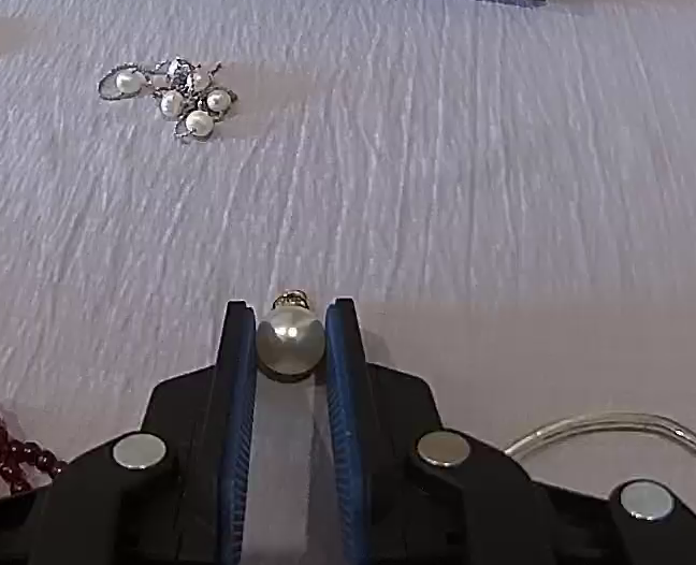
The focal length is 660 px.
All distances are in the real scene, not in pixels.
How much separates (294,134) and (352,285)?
4.3cm

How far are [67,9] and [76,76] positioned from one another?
3.3cm

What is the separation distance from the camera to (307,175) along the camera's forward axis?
0.505 feet

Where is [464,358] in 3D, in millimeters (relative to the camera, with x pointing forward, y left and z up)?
(134, -24, -16)

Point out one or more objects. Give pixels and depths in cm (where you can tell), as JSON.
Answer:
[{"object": "thin silver hoop", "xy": [678, 449]}, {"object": "pearl earring", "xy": [290, 339], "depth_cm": 12.8}]

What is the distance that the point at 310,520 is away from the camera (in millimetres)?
117

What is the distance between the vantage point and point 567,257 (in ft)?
0.484

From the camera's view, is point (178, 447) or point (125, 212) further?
point (125, 212)

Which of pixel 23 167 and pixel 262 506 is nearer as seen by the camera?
pixel 262 506

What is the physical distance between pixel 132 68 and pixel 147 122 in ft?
0.070

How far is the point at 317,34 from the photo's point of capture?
17.8 centimetres

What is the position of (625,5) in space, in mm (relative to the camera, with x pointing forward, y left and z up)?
(196, -96, 88)

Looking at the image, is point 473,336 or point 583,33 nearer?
point 473,336

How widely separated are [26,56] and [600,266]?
16.5cm

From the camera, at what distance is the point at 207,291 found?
5.43 inches

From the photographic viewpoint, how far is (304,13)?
182 mm

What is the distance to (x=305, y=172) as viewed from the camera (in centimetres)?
15.4

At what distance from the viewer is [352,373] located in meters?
0.097
